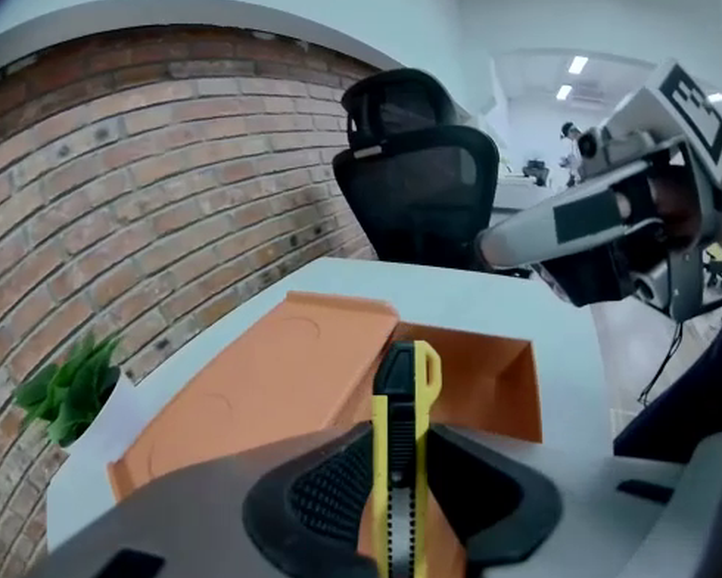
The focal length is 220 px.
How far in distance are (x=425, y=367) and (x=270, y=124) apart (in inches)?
30.87

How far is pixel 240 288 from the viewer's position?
606 millimetres

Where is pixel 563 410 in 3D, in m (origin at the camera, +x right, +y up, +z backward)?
(0.179, -0.107, -0.130)

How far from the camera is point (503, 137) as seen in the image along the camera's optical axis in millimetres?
3475

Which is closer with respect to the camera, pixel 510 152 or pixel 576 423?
pixel 576 423

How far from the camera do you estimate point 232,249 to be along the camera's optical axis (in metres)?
0.574

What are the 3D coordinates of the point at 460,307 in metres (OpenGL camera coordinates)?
(0.145, -0.025, -0.303)

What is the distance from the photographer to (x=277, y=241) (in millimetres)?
682

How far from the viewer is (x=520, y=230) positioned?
9.8 centimetres

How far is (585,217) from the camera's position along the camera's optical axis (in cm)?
7.8

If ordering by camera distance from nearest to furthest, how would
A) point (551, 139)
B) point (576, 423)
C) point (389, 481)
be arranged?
point (389, 481) → point (576, 423) → point (551, 139)

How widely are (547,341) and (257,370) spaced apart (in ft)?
1.012

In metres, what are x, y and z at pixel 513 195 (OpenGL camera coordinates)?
(0.769, 0.515, -0.960)

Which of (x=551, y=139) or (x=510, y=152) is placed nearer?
(x=551, y=139)

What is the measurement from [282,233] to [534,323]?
0.692 m

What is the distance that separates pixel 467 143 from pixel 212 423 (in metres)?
0.529

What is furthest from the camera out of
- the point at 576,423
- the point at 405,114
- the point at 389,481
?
the point at 405,114

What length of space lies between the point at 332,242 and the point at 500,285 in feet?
2.166

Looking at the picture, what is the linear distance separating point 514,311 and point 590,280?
18.3 cm

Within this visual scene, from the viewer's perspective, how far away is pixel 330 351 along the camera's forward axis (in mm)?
176

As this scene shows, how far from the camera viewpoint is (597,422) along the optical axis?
0.349 ft

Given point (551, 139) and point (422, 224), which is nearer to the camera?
point (422, 224)

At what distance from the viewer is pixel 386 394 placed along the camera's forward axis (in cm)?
9.9
